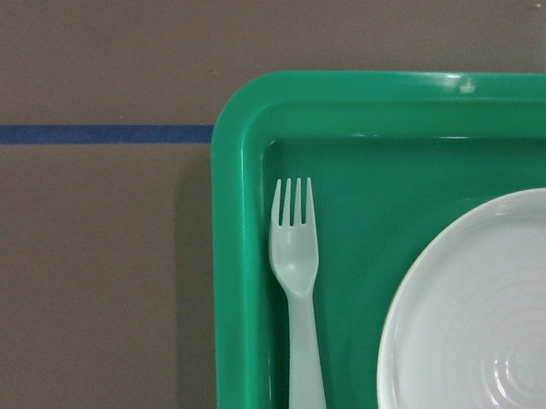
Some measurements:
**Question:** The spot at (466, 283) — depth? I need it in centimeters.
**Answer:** about 20.2 cm

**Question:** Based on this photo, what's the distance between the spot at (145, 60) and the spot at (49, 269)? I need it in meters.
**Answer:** about 0.116 m

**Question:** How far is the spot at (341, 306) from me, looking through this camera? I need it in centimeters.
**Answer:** about 20.2 cm

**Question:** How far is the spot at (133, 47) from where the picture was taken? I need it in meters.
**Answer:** about 0.205 m

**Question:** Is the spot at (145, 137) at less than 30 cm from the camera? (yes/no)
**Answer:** yes

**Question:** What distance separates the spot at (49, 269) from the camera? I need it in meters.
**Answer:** about 0.195 m

